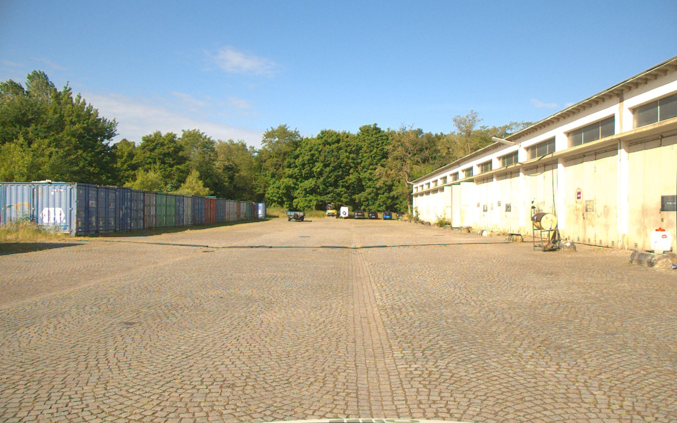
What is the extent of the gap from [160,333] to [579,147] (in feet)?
68.1

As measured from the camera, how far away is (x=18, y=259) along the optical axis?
17669mm

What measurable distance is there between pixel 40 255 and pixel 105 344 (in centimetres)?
1526

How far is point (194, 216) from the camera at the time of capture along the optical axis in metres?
51.2

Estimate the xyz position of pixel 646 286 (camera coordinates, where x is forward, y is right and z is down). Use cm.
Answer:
(1096, 581, 145)

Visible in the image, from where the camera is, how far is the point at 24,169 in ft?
117

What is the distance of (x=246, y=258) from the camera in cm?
1907

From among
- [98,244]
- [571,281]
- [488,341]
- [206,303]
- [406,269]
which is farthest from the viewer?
[98,244]

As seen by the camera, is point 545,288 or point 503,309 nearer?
point 503,309

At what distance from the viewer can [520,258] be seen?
18.0 metres

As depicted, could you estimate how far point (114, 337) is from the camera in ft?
22.7

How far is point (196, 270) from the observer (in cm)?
1534

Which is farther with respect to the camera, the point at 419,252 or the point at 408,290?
the point at 419,252

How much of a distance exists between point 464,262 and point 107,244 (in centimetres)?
1657

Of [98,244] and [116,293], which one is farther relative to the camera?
[98,244]

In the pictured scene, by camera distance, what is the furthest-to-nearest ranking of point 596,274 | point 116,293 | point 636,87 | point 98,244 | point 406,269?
1. point 98,244
2. point 636,87
3. point 406,269
4. point 596,274
5. point 116,293

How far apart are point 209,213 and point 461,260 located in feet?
141

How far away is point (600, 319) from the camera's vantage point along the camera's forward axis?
7887 millimetres

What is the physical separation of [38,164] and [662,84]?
36.2 m

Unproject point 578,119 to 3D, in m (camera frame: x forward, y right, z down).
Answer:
(24.49, 10.07, -3.62)

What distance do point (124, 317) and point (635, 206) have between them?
17.9m

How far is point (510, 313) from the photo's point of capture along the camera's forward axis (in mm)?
8464

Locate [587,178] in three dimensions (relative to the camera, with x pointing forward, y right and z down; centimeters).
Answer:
(2388, 1021, -118)
